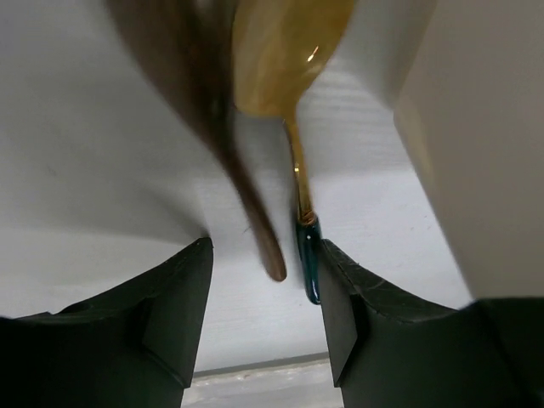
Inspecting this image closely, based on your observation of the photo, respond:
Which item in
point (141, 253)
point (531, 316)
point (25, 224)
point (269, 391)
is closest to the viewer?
point (531, 316)

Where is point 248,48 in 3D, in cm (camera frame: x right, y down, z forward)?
(-0.6, -3.9, 8.1)

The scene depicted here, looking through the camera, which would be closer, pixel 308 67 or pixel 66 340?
pixel 66 340

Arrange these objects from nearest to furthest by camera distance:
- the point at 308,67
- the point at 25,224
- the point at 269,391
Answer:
the point at 308,67
the point at 25,224
the point at 269,391

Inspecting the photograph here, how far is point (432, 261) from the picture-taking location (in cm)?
21.6

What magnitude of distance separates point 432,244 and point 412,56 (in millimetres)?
132

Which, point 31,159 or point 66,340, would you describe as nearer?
point 66,340

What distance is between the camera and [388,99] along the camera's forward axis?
0.351ft

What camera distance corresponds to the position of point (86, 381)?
0.057 metres

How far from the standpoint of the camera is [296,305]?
0.744 ft

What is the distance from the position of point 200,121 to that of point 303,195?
2.09 inches

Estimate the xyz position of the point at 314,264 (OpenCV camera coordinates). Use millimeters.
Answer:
(21, 29, 170)

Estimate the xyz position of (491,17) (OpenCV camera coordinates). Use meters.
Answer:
(0.057, -0.050, 0.086)

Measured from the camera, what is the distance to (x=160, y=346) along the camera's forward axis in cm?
8.4

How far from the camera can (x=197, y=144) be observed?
0.348 feet

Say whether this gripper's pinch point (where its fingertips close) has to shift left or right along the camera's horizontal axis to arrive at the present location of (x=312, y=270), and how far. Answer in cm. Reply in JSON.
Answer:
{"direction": "right", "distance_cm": 2.6}

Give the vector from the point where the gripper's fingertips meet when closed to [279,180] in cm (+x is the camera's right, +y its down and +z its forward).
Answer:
(0.8, -2.7, -2.3)

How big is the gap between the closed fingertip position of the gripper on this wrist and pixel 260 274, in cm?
3.9

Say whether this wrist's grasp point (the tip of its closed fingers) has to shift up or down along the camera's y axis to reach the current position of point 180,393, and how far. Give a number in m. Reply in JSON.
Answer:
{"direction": "down", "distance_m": 0.041}

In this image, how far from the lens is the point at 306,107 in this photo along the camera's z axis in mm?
103

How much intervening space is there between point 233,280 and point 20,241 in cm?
9.6

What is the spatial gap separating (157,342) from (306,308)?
167mm

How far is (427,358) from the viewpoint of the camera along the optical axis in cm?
4.6

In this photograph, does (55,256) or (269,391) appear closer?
(55,256)

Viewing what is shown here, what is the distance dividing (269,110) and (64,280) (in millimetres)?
123

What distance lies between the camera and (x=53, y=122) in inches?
3.56

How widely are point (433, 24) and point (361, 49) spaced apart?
19 millimetres
